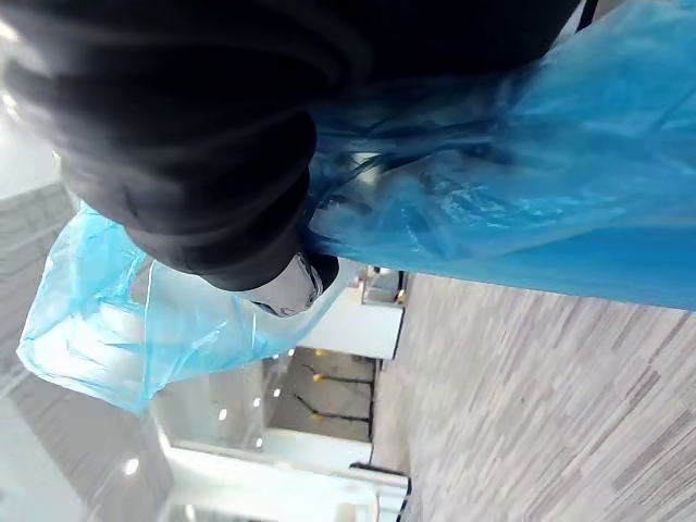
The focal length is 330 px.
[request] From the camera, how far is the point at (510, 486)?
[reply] About 135.2 cm.
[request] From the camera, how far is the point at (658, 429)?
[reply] About 77.5 cm.
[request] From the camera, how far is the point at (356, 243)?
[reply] About 8.9 cm.
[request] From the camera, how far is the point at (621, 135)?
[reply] About 9.4 cm.
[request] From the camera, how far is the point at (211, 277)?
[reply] About 7.6 cm.
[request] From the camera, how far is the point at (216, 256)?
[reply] About 6.3 cm.
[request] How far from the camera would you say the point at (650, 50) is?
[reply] About 8.9 cm.
